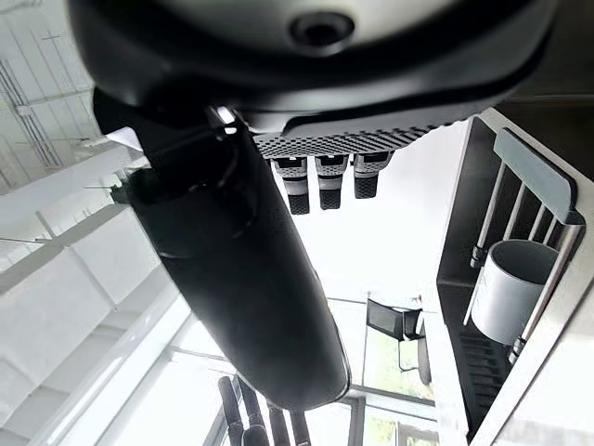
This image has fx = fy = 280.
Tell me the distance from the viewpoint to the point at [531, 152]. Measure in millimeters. 285
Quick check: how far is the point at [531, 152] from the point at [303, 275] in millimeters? 332
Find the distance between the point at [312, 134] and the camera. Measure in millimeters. 66
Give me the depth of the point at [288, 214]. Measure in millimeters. 70
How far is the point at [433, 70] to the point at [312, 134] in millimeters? 27
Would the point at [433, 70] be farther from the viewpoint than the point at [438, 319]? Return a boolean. False
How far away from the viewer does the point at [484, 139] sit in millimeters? 453
